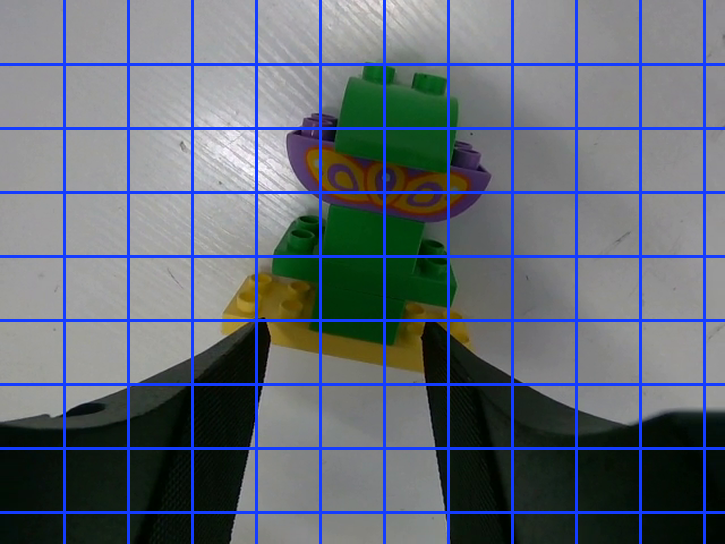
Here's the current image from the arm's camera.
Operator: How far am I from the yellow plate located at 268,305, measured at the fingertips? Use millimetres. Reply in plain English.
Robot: About 36 mm from the yellow plate located at 268,305.
